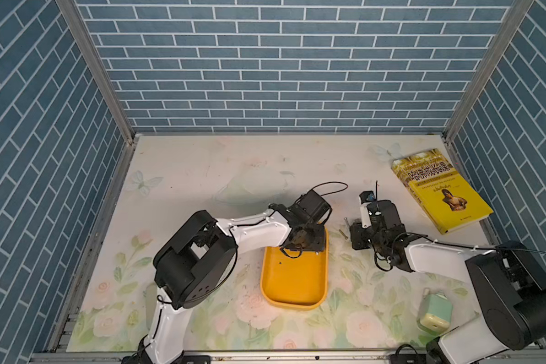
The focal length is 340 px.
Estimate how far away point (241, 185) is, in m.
1.092
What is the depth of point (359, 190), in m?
0.870
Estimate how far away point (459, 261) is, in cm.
54.5
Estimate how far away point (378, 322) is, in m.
0.831
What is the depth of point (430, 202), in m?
1.013
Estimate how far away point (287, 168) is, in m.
1.144
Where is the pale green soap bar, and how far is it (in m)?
(437, 317), 0.765 m
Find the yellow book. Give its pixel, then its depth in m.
(451, 204), 1.011 m
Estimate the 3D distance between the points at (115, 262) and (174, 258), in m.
0.502
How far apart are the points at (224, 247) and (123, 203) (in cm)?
67.6
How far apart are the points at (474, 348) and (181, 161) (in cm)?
93.9
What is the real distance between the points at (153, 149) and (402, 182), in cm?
85.9
